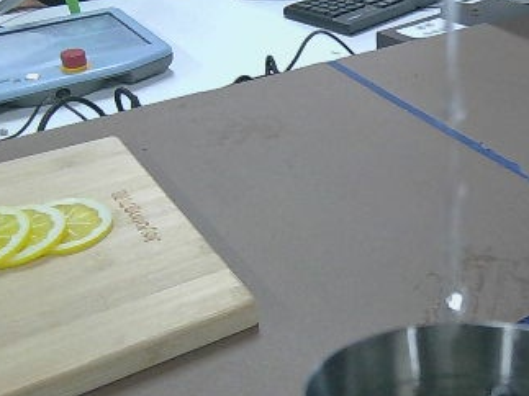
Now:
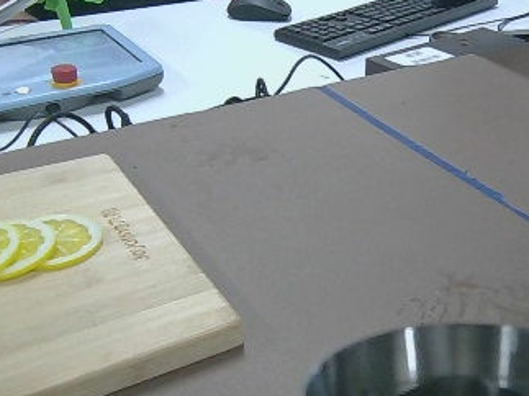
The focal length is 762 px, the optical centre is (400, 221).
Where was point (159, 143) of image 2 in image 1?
[169, 124]
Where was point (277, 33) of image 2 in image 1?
[286, 10]
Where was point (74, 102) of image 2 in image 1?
[84, 86]
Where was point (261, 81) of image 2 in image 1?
[270, 58]
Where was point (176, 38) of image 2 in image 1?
[184, 19]
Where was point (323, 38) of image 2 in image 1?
[333, 13]
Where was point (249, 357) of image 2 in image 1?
[265, 336]
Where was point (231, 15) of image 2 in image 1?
out of view
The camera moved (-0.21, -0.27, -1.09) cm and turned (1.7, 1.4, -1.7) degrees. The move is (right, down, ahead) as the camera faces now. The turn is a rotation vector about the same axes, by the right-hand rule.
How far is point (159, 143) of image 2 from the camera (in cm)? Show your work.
Same point in image 1: (169, 124)
Lens distortion: small
With the camera's turn undone = (169, 124) rotated by (-1.7, -1.4, 1.7) degrees = (152, 139)
Shift in x = 152 − 159 = -7 px, too small to triangulate
Estimated depth ≈ 63.1 cm
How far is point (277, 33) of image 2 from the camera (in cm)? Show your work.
Same point in image 1: (286, 10)
Lens distortion: small
With the camera's turn undone = (286, 10) rotated by (-1.7, -1.4, 1.7) degrees = (274, 30)
Shift in x = 274 − 277 = -3 px, too small to triangulate
Estimated depth ≈ 119.2 cm
